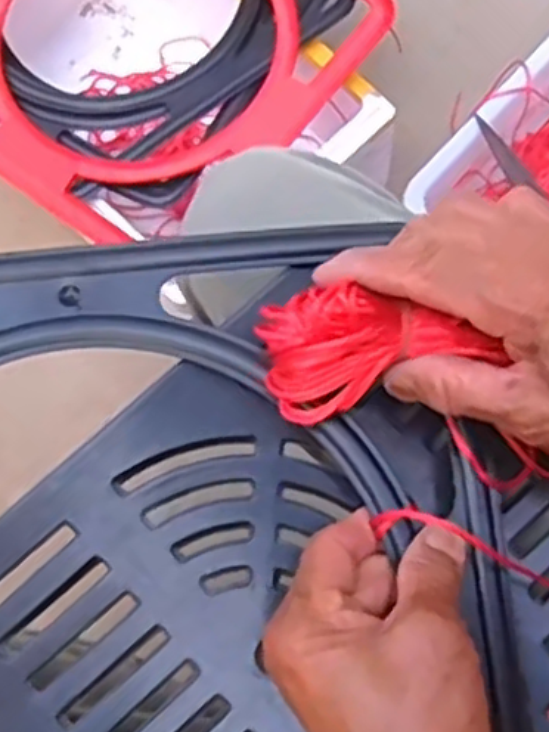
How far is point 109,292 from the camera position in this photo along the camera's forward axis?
37.2cm

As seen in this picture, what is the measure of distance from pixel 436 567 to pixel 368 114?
0.549 metres

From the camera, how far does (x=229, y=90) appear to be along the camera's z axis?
2.582ft

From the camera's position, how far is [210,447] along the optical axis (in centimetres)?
37.9

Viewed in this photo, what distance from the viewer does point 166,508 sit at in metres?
0.374

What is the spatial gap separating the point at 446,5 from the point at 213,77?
37.4 centimetres

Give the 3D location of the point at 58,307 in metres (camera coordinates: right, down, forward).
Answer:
(-0.089, -0.024, 0.371)

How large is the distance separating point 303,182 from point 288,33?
40.7cm

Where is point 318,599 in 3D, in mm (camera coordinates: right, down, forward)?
(16, 83, 310)

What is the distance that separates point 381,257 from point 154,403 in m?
0.118

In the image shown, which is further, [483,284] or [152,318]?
[152,318]

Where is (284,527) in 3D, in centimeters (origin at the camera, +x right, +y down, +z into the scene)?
(0.4, 6.9, 37.4)

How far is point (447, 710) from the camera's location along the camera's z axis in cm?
27.8

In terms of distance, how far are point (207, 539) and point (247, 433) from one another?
0.048 metres

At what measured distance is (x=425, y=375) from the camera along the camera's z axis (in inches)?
13.05

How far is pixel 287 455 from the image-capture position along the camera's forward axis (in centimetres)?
37.7

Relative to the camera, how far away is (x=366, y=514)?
0.350 metres

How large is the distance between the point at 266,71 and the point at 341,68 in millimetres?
66

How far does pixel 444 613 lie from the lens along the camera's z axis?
30.1 centimetres
